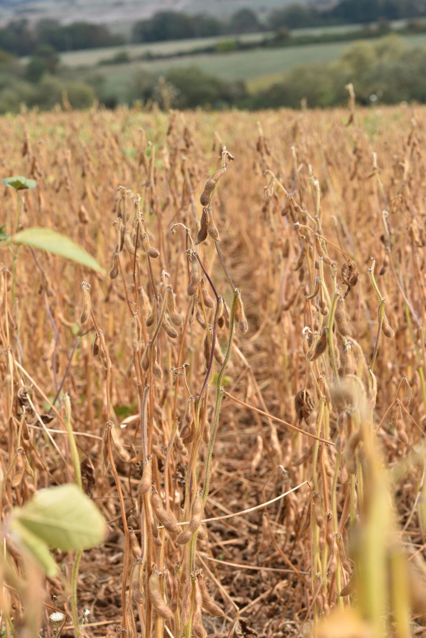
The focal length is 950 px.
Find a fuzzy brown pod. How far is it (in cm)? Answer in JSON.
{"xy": [192, 522], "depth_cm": 80.2}
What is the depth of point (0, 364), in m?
1.03
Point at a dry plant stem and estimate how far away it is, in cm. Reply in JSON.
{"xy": [219, 401], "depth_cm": 80.6}
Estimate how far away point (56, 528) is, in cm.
49.8
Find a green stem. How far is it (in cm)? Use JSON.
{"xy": [17, 248], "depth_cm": 96.6}
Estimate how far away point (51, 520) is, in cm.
49.9
